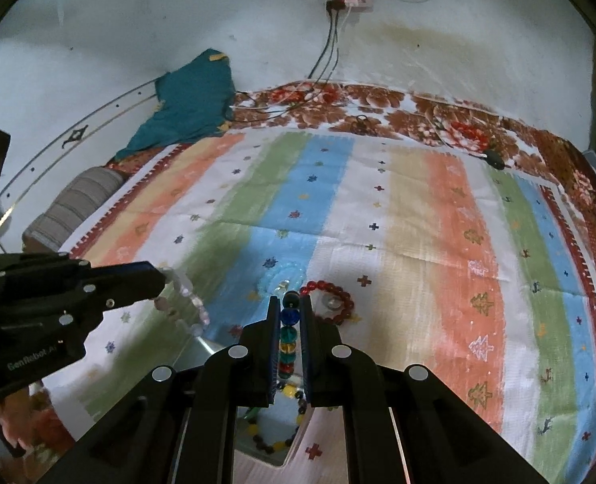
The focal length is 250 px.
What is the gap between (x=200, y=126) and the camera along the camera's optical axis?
76.8 cm

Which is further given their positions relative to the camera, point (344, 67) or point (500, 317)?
point (344, 67)

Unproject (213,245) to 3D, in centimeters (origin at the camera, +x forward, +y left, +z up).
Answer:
(40.6, 14.4, -0.5)

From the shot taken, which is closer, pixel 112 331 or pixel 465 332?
pixel 465 332

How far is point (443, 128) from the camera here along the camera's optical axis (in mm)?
627

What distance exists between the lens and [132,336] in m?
0.29

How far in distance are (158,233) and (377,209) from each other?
42.6 centimetres

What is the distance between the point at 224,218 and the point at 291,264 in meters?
0.17

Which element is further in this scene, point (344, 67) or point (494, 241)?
point (344, 67)

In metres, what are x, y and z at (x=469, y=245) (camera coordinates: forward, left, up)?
(0.351, -0.294, -0.004)

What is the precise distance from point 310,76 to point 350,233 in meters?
0.79

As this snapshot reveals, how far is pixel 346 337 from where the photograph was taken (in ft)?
0.92

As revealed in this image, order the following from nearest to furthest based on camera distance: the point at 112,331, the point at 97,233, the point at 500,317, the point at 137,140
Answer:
1. the point at 500,317
2. the point at 112,331
3. the point at 97,233
4. the point at 137,140

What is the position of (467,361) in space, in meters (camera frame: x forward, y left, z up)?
(0.231, -0.215, -0.149)

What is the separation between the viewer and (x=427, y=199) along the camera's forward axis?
0.44m

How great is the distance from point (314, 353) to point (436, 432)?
48 mm

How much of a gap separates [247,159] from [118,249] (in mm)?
381

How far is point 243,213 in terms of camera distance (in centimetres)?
45.9

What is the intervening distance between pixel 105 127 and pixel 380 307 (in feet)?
3.94

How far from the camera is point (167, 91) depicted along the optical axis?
887mm

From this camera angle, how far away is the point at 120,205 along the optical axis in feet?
1.81

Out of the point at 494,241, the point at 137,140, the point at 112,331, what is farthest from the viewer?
the point at 137,140

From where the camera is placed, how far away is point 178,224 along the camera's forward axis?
17.83 inches
